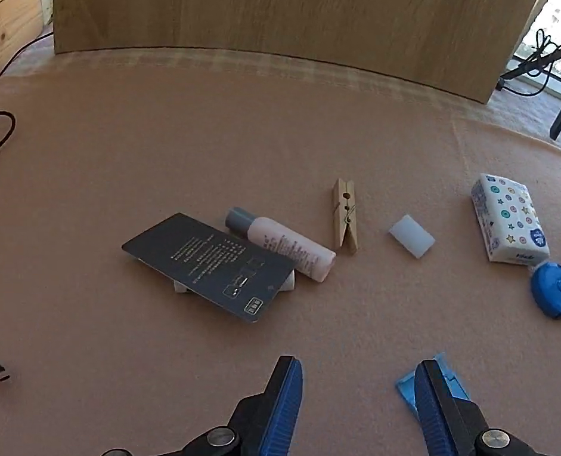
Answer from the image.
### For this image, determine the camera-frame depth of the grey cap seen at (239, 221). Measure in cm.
22.9 centimeters

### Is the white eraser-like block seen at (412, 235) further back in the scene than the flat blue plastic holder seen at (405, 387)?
yes

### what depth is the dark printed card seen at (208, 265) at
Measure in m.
0.209 meters

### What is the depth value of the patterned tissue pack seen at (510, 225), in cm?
23.9 centimeters

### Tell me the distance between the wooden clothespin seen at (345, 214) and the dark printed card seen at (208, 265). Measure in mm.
97 millimeters

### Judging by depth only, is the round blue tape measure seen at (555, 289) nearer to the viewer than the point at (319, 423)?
no

